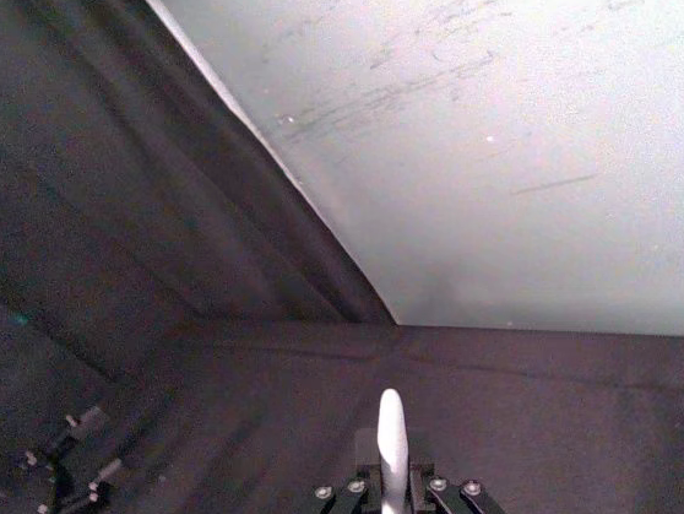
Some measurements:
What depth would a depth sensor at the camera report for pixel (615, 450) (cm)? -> 28cm
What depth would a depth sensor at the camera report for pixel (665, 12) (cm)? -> 45cm
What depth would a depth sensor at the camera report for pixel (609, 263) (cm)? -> 68cm
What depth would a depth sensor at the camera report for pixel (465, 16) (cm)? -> 55cm
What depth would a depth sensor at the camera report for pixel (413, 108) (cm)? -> 68cm
